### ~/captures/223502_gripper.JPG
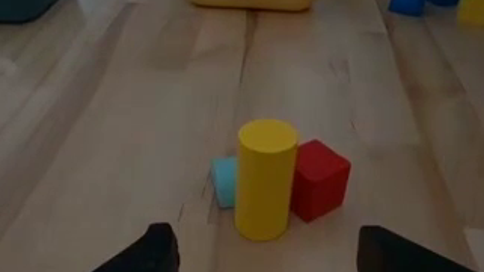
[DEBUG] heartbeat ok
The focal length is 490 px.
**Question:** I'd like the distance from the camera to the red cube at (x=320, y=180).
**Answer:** Its depth is about 255 millimeters.

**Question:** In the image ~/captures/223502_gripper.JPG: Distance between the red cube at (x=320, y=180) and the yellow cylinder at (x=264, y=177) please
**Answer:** 37 millimeters

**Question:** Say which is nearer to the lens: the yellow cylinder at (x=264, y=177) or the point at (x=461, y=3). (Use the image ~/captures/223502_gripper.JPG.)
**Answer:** The yellow cylinder at (x=264, y=177), I think.

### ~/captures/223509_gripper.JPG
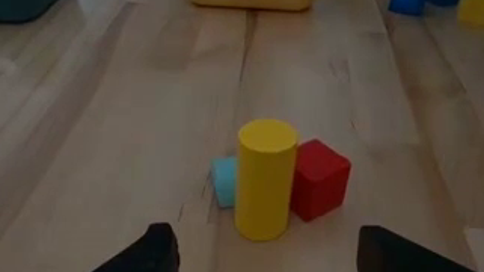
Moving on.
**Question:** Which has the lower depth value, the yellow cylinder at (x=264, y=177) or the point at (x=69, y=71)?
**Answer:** That's the yellow cylinder at (x=264, y=177).

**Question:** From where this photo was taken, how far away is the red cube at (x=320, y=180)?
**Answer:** Its depth is about 255 millimeters.

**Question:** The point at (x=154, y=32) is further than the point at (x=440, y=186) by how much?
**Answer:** By about 177 millimeters.

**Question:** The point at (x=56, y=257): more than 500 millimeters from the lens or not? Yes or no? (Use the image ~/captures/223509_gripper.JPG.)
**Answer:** No.

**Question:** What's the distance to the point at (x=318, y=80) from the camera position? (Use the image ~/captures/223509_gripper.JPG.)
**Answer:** It's about 404 millimeters away.

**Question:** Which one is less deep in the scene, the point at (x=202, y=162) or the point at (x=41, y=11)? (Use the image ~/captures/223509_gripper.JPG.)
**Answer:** Closer: the point at (x=202, y=162)

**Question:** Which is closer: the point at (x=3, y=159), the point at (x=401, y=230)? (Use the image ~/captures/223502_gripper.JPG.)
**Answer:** Going with the point at (x=401, y=230).

